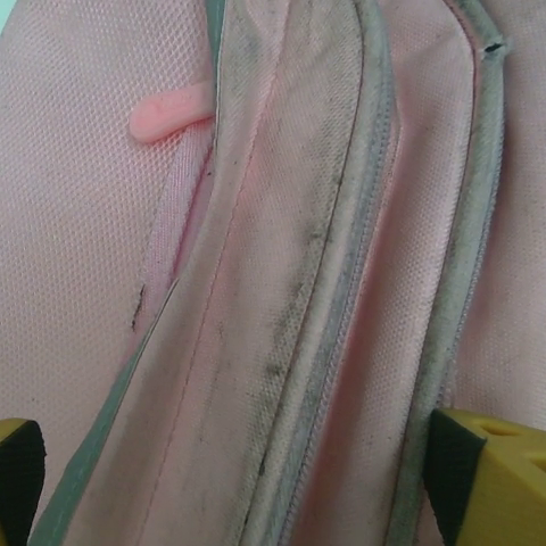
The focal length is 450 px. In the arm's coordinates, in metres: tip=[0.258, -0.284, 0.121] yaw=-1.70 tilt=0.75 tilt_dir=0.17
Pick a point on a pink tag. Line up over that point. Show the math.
Pink tag: at (167, 113)
Spot straight below the gripper: (229, 430)
Error right in the image: about -0.017 m
Error up in the image: about 0.079 m
Image right, in the arm's axes = (cos(yaw), sin(yaw)) = (cos(-1.70), sin(-1.70)) = (-0.129, -0.992)
Image up, in the arm's axes = (-sin(yaw), cos(yaw)) = (0.992, -0.129)
Move = error right * image right + error up * image up = -0.017 * (-0.129, -0.992) + 0.079 * (0.992, -0.129) = (0.081, 0.007) m
New position = tip + move = (0.258, -0.284) + (0.081, 0.007) = (0.339, -0.277) m
Length of the move = sqrt(0.081^2 + 0.007^2) = 0.081 m
Lined up before moving (within 0.02 m)? 0.081 >= 0.02, so no
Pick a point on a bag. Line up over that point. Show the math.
Bag: at (218, 296)
Spot straight below the gripper: (229, 430)
Error right in the image: about -0.004 m
Error up in the image: about 0.030 m
Image right, in the arm's axes = (cos(yaw), sin(yaw)) = (cos(-1.70), sin(-1.70)) = (-0.129, -0.992)
Image up, in the arm's axes = (-sin(yaw), cos(yaw)) = (0.992, -0.129)
Move = error right * image right + error up * image up = -0.004 * (-0.129, -0.992) + 0.030 * (0.992, -0.129) = (0.030, 0.000) m
New position = tip + move = (0.258, -0.284) + (0.030, 0.000) = (0.288, -0.284) m
Length of the move = sqrt(0.030^2 + 0.000^2) = 0.030 m
Lined up before moving (within 0.02 m)? 0.030 >= 0.02, so no
